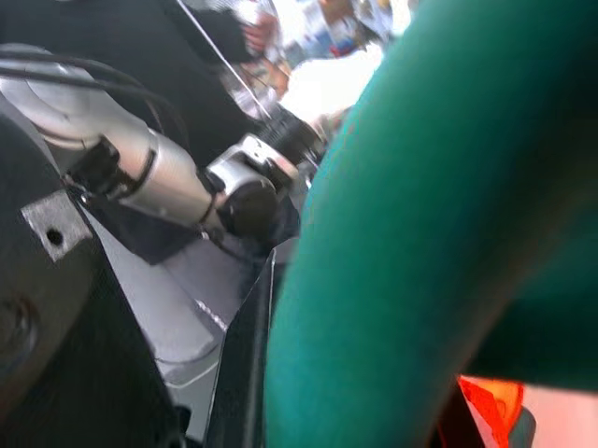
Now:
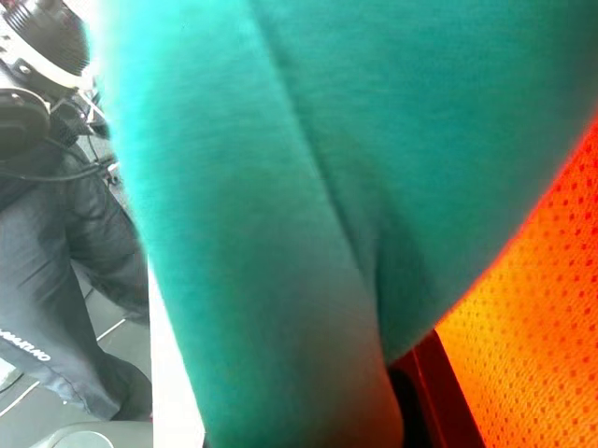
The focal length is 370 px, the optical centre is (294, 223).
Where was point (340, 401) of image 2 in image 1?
out of view
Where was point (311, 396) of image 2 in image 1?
out of view
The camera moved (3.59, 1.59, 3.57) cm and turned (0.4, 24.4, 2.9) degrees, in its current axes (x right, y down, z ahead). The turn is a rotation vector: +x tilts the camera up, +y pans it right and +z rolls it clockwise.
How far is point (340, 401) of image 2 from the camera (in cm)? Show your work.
Match in image 1: out of view, so can't triangulate
Estimated depth ≈ 5.6 cm
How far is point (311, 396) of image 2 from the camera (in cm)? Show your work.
Match in image 1: out of view, so can't triangulate
Estimated depth ≈ 5.5 cm
